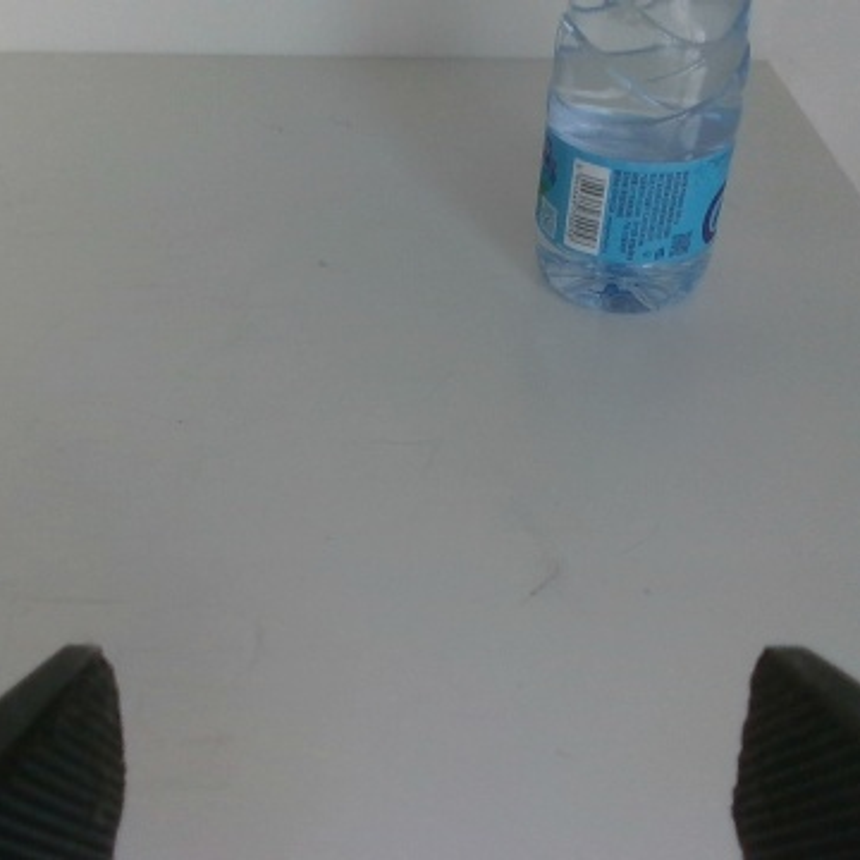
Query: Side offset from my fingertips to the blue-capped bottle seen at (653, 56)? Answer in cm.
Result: right: 7.8 centimeters
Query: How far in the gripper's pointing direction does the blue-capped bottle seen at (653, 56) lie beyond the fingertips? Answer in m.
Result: 0.259 meters
